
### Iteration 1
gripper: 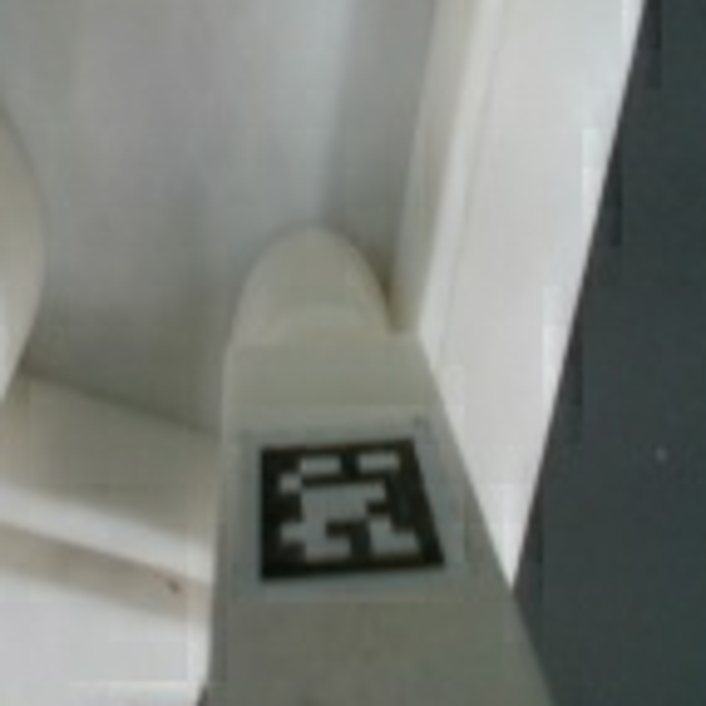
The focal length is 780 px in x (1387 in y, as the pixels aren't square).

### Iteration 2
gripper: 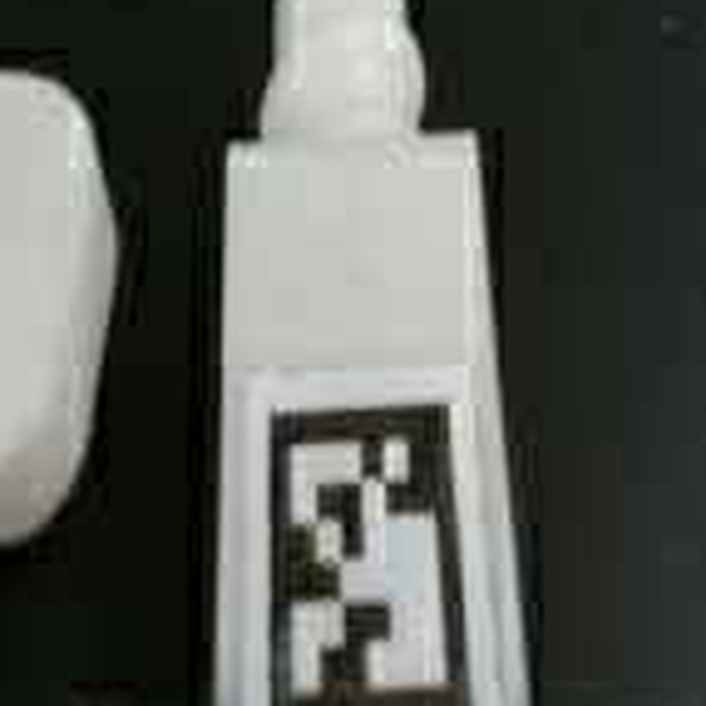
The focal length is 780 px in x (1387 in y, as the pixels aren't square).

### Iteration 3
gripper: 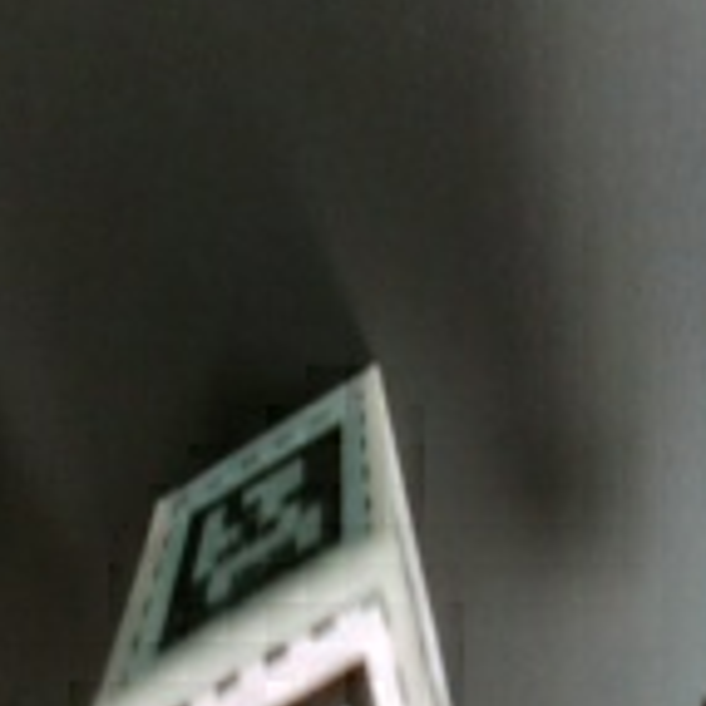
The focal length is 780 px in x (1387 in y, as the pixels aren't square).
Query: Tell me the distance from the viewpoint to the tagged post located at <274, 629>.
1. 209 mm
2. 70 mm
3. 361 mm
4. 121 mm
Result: 2
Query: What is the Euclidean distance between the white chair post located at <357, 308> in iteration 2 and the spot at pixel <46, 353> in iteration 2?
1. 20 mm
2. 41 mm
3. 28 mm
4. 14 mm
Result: 2
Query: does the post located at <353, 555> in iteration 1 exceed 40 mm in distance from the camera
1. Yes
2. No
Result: 1
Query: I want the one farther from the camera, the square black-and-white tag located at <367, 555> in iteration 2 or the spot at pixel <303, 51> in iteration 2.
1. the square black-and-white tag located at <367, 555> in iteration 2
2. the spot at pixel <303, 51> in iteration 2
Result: 2
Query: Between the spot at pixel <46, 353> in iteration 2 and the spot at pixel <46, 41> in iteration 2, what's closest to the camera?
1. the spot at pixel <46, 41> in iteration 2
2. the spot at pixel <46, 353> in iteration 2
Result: 2
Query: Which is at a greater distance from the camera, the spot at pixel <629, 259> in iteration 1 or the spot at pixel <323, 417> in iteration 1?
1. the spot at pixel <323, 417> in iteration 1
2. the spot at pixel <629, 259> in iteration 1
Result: 2
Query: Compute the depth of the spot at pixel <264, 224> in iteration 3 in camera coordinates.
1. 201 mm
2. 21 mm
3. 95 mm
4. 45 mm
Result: 3
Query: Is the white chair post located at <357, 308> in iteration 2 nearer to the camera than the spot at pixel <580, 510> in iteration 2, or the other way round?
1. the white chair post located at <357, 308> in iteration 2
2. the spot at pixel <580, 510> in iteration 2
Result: 1
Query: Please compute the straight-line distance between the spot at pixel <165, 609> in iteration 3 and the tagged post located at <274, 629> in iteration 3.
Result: 16 mm.
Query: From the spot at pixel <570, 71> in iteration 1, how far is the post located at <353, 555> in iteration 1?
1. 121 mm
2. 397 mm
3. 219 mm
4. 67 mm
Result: 4
